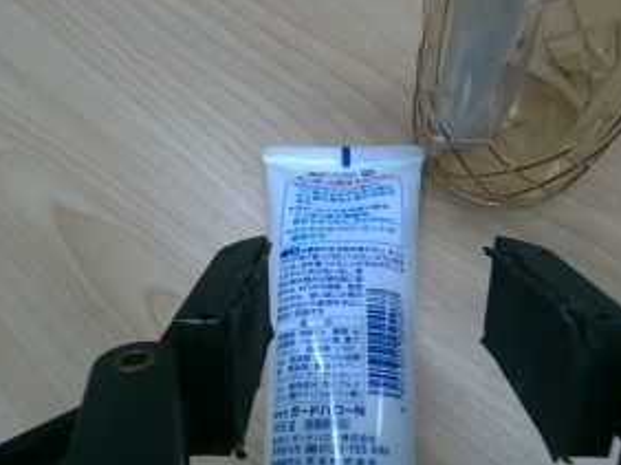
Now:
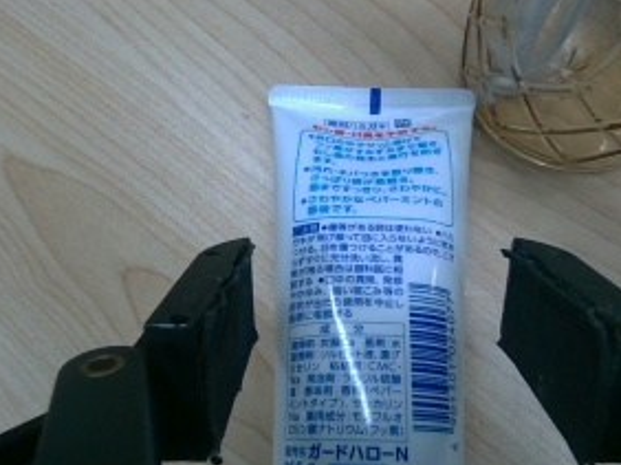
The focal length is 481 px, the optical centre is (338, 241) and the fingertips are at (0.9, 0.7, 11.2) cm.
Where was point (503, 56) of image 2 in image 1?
[435, 121]
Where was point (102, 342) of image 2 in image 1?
[130, 342]
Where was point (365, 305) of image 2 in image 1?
[333, 305]
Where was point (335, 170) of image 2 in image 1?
[313, 209]
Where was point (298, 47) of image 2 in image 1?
[286, 117]
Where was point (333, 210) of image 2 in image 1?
[311, 237]
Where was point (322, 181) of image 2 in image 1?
[303, 217]
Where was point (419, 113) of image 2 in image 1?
[380, 165]
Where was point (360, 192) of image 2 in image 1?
[331, 224]
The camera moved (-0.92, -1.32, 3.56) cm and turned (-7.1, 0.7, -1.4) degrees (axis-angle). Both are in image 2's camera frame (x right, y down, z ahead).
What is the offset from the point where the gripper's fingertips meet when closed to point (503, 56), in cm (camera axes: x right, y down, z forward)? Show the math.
Same point in image 1: (435, 121)
Lens distortion: small
Corrected for the turn = (435, 121) rotated by (7.1, -0.7, 1.4) degrees = (436, 58)
Disparity in x = 436 − 503 = -67 px
Pixels from centre = 436 − 338 = 98 px
Depth = (focal length × move right − pixels from centre × move ahead) / disparity = (481 × (-0.92) − 98 × 3.56) / (-67) = (-442.52 − 348.88) / (-67) = -791.4 / (-67) = 11.8 cm
Right of the camera = (x − centre x) × depth / focal length = (503 − 338) × 11.8 / 481 = 4.0 cm
Down from the camera = (y − centre y) × depth / focal length = (56 − 241) × 11.8 / 481 = -4.5 cm
Offset = (right, down, depth) − fingertips = (4.0, -4.5, 11.8) − (0.9, 0.7, 11.2) = (3.1, -5.2, 0.6) cm
Between the fingers? no
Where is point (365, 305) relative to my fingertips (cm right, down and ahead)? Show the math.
Same point in image 1: (333, 305)
Lens distortion: small
Corrected for the turn = (333, 305) rotated by (7.1, -0.7, 1.4) degrees = (326, 245)
Disparity in y = 245 − 305 = -60 px
Pixels from centre = 245 − 241 = 4 px
Depth = (focal length × move down − pixels from centre × move ahead) / disparity = (481 × (-1.32) − 4 × 3.56) / (-60) = (-634.92 − 14.24) / (-60) = -649.16 / (-60) = 10.8 cm
Right of the camera = (x − centre x) × depth / focal length = (365 − 338) × 10.8 / 481 = 0.6 cm
Down from the camera = (y − centre y) × depth / focal length = (305 − 241) × 10.8 / 481 = 1.4 cm
Offset = (right, down, depth) − fingertips = (0.6, 1.4, 10.8) − (0.9, 0.7, 11.2) = (-0.3, 0.7, -0.4) cm
Between the fingers? yes
